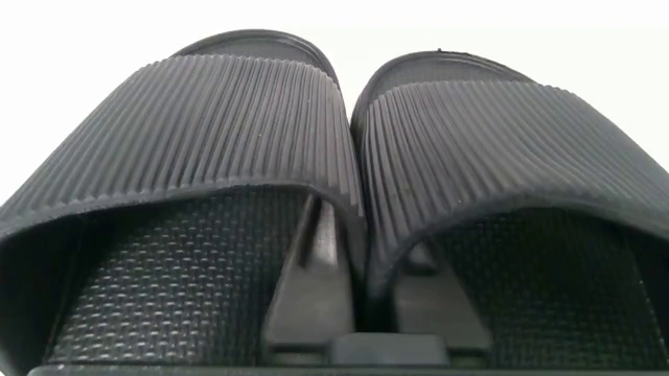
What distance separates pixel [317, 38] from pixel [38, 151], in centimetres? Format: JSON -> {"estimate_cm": 20.8}
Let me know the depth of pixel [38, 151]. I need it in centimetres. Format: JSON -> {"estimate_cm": 23.1}
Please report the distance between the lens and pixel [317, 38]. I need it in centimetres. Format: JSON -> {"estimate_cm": 17.6}
